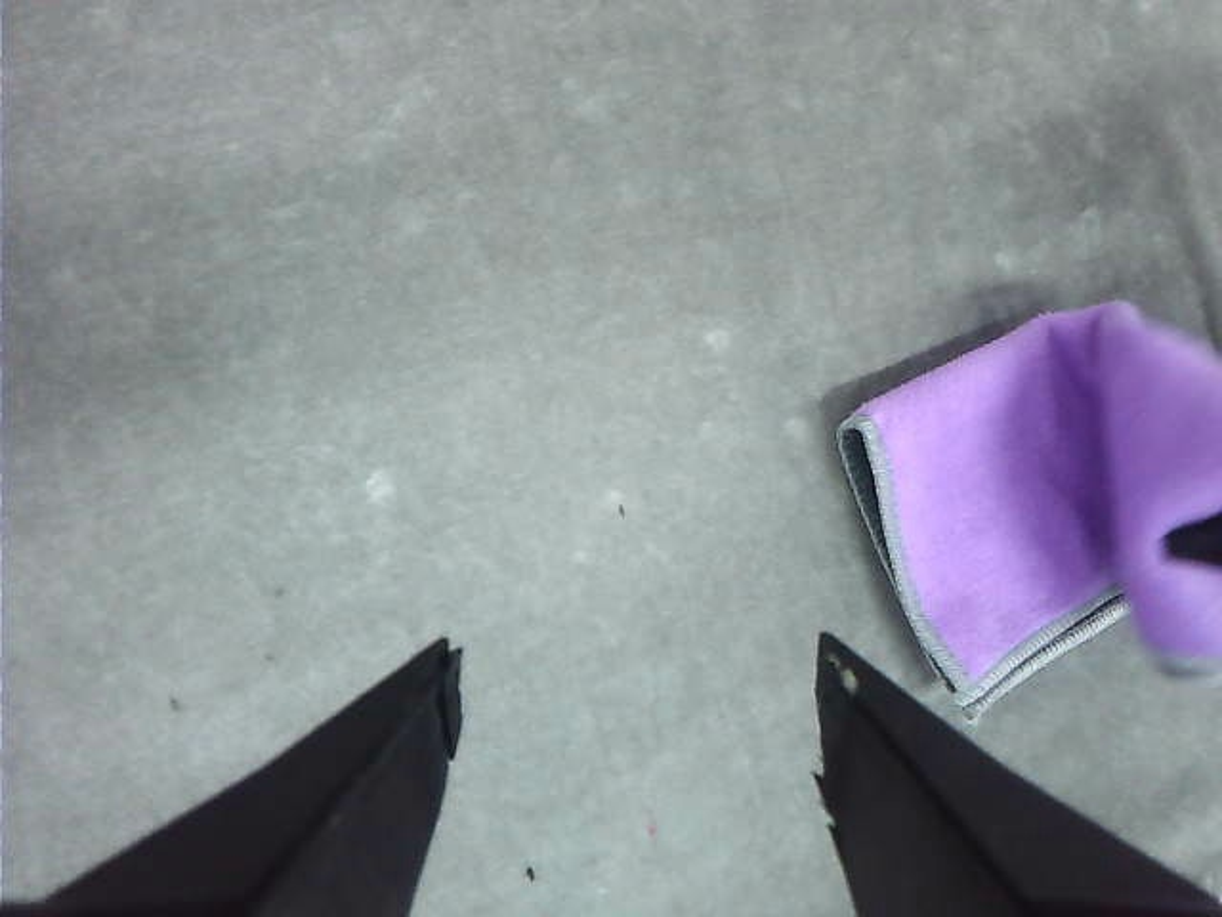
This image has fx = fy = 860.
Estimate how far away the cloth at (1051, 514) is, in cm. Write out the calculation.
Actual size ≈ 12.8 cm
Endpoints: (1016, 330), (1076, 644)
Size in pixels = √((1076 − 1016)² + (644 − 330)²) = 320 px
Distance from the camera = focal length × actual size / size in pixels = 860 × 12.8 / 320 = 34.4 cm
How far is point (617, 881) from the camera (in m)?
0.304
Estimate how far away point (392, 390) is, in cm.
28.0
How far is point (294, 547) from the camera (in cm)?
27.1
